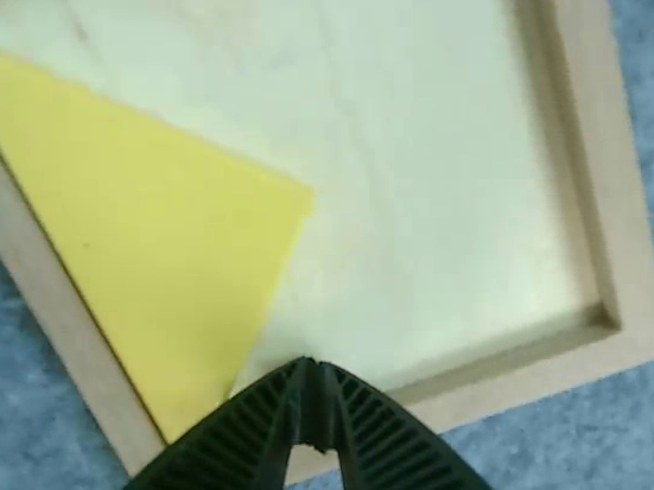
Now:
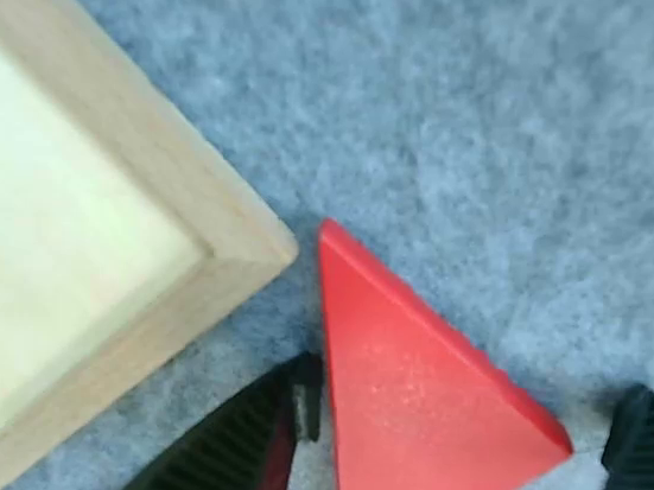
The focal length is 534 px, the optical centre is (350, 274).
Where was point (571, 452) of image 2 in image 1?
out of view
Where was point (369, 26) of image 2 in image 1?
out of view
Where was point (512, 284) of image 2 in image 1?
out of view
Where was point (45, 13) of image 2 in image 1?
[603, 99]
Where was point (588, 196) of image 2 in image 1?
out of view
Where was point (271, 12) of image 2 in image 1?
out of view
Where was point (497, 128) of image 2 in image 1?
out of view
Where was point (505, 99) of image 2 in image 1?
out of view
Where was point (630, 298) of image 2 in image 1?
out of view
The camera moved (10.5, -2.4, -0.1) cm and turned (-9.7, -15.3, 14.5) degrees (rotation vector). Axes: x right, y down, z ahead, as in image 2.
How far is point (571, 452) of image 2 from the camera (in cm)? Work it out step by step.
Same point in image 1: out of view, so can't triangulate
Estimated depth: about 10.6 cm
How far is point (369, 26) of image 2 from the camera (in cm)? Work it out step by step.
Same point in image 1: out of view, so can't triangulate
Estimated depth: about 8.3 cm
